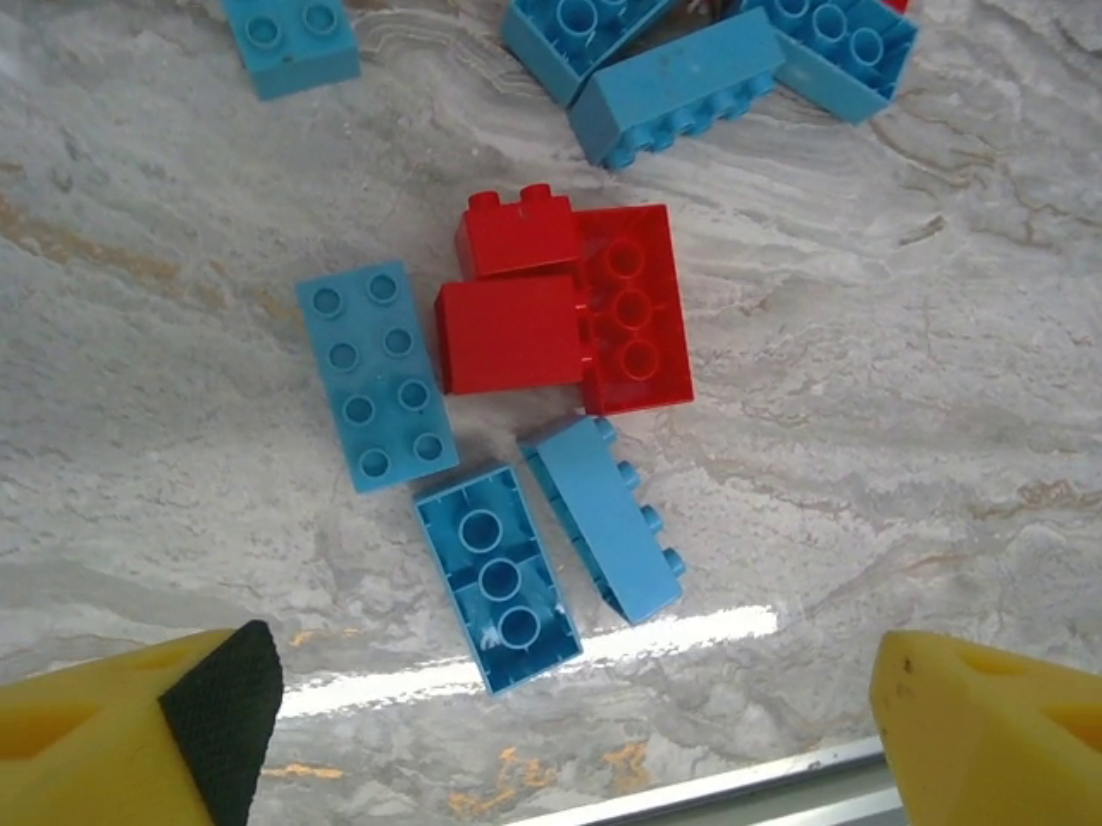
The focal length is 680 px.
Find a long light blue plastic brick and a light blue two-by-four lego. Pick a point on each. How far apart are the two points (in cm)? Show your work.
Long light blue plastic brick: at (572, 463), depth ≈ 19.9 cm
Light blue two-by-four lego: at (563, 38), depth ≈ 20.9 cm
Offset across the image ≈ 13.1 cm
Depth offset = 20.9 - 19.9 = 1.0 cm
Straight-line distance = √(offset across the image² + depth offset²) = √(13.1² + 1.0²) = 13.1 cm
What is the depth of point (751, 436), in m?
0.248
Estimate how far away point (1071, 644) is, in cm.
28.5
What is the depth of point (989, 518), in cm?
27.4
